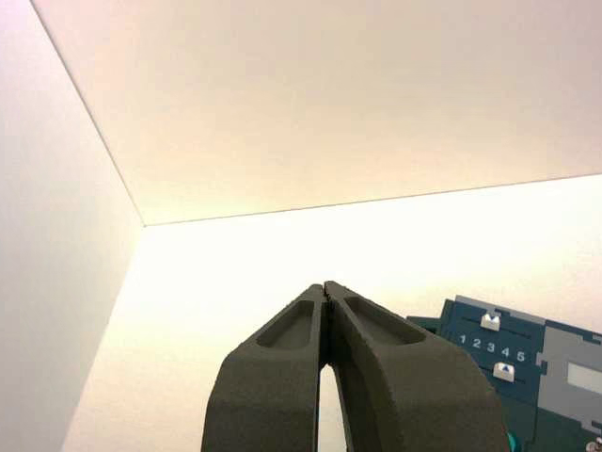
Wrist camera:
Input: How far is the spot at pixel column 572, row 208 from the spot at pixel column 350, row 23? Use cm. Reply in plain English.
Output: About 48.3 centimetres.
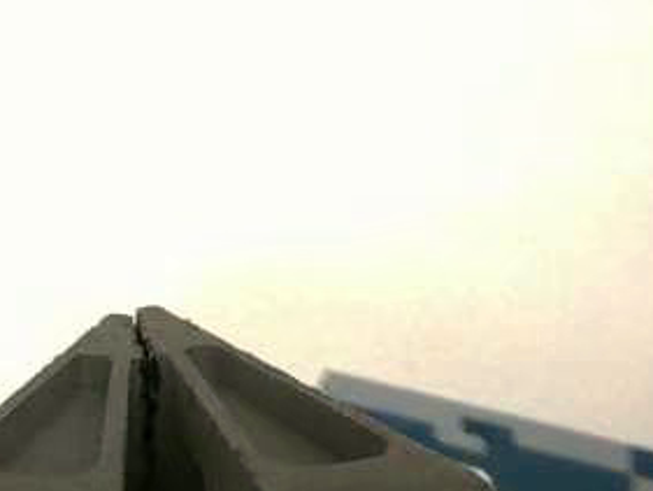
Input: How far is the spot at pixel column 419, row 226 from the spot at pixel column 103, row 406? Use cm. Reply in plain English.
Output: About 40.1 centimetres.
